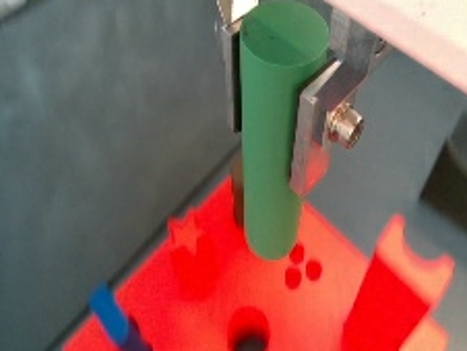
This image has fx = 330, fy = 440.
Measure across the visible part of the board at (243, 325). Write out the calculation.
Actual size ≈ 30.2 cm
Opposite edges: (83, 325), (437, 325)
Size in pixels = 437 − 83 = 354 px
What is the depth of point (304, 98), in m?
0.115
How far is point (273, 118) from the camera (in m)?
0.135
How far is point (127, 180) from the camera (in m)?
0.353
